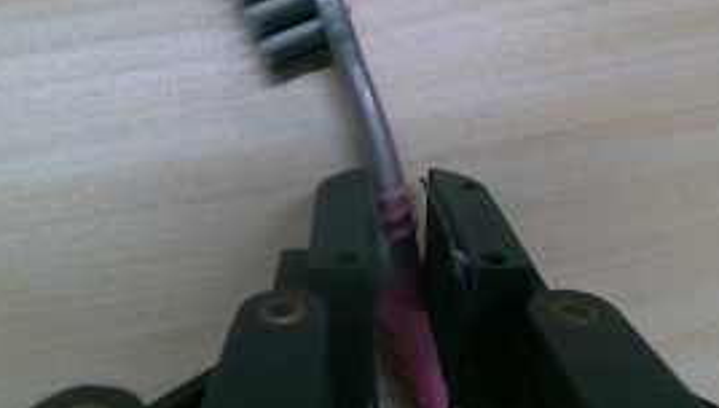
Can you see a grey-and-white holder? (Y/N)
N
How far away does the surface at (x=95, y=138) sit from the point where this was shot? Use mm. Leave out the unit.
103
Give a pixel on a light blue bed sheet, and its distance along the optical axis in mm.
no light blue bed sheet in view
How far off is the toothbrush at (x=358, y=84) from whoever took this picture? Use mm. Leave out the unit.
105
